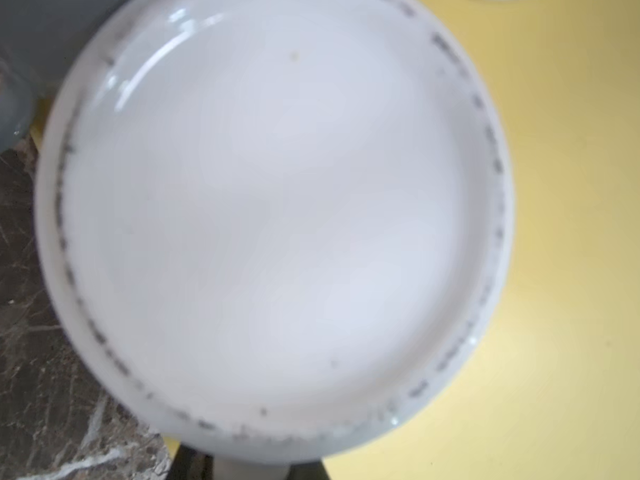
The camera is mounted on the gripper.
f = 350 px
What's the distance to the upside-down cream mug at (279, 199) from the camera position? Somewhere near 5.6 centimeters.
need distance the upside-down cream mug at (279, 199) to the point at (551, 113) I get 14.2 centimeters.
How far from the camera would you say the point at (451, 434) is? 15.4 centimeters or so.
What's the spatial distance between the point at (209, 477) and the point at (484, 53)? About 16.1 centimeters, straight-line.
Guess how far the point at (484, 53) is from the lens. That's 15.0 centimeters.
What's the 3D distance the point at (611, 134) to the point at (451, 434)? 12.4 centimeters or so.
